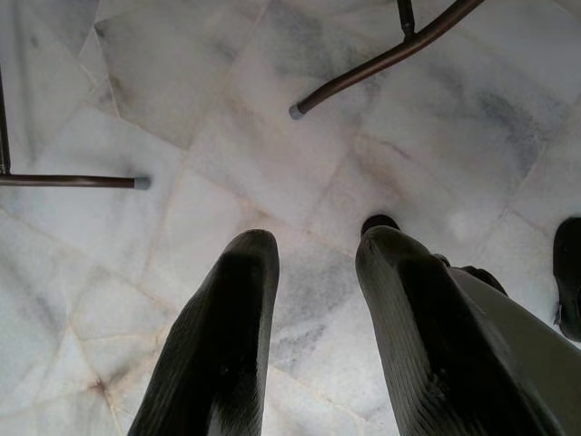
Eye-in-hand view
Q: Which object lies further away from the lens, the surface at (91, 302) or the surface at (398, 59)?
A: the surface at (91, 302)
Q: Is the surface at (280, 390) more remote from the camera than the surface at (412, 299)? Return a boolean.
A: true
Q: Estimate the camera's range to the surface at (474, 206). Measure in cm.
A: 61.9 centimetres
